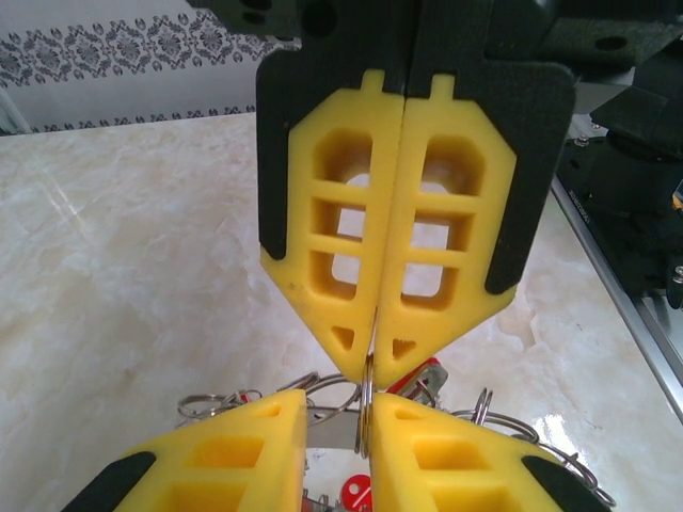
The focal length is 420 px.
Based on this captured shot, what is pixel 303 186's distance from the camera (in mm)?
81

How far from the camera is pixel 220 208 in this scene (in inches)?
16.87

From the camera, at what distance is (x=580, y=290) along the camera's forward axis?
1.038ft

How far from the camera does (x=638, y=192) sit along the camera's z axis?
0.327 m

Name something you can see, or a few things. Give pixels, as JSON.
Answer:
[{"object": "red tag", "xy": [410, 376]}]

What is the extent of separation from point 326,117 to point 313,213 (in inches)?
0.74

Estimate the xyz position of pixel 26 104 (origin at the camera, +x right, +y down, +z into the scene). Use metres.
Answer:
(-0.474, -0.239, 0.638)

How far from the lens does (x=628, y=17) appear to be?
71 millimetres

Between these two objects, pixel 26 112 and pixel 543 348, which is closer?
pixel 543 348

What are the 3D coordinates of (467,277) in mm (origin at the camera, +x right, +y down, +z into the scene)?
(26, 4, 82)

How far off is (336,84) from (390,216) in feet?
0.083

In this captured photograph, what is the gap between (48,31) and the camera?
56.5 cm

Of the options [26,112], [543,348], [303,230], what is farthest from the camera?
[26,112]

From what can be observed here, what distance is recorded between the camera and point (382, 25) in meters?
0.069

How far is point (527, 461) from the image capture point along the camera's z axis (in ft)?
0.206

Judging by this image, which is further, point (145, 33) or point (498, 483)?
point (145, 33)

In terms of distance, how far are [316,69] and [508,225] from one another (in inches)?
1.75

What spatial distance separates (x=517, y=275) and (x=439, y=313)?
0.017 m
